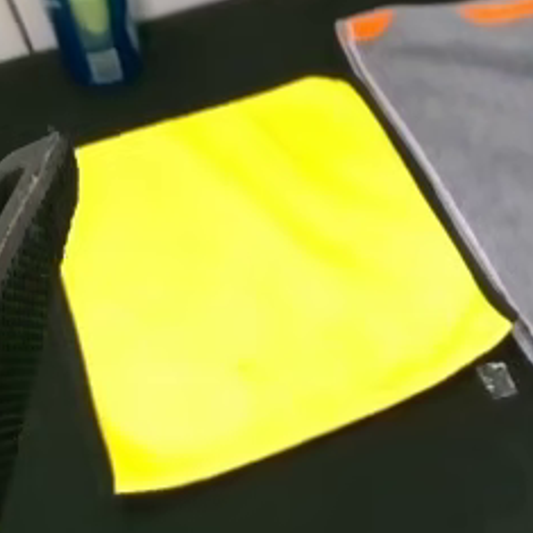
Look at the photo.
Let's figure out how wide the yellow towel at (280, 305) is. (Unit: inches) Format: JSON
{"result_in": 11.2}
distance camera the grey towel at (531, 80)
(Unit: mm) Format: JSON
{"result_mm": 653}
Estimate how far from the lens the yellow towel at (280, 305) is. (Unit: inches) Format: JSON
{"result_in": 21.1}
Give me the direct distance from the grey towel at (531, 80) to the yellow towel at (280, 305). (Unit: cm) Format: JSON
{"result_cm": 31.7}
